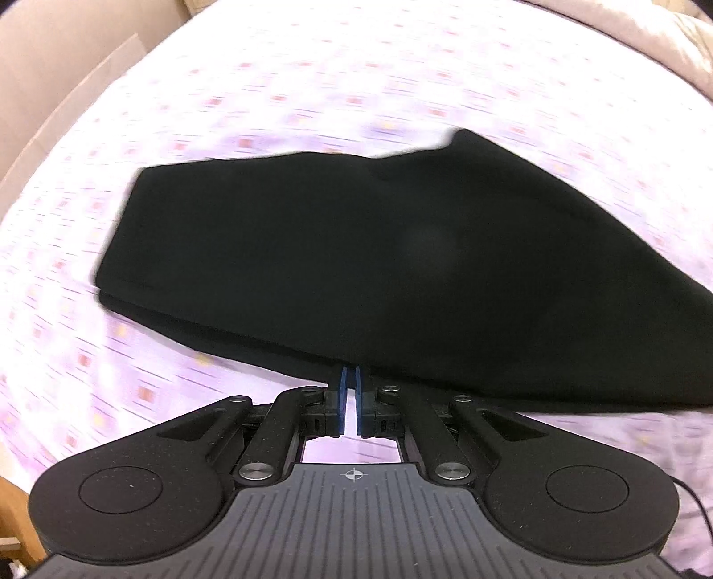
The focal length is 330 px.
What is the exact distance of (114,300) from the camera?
0.653 ft

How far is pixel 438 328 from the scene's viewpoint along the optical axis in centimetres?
18.4

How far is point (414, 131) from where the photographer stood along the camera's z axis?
256 millimetres

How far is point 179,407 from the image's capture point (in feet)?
0.580

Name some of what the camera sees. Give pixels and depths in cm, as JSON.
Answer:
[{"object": "black pants", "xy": [379, 267], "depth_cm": 19.6}, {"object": "lilac patterned bed sheet", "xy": [268, 89], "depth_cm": 29.5}]

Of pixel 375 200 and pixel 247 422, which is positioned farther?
pixel 375 200

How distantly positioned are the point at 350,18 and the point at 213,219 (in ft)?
1.338

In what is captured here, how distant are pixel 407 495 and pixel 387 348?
0.131 metres

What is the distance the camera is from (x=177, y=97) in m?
0.312

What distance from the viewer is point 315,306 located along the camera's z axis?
0.626 feet

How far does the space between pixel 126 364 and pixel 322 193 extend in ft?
0.598

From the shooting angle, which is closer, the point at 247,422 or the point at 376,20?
the point at 247,422

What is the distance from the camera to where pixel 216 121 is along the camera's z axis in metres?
0.278

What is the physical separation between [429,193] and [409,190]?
0.014 metres

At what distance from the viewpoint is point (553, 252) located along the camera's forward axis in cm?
19.5

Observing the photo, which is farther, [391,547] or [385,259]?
[385,259]

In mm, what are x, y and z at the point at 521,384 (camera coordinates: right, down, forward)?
(97, 56, 170)

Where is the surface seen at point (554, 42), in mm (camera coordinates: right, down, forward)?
(334, -418, 360)
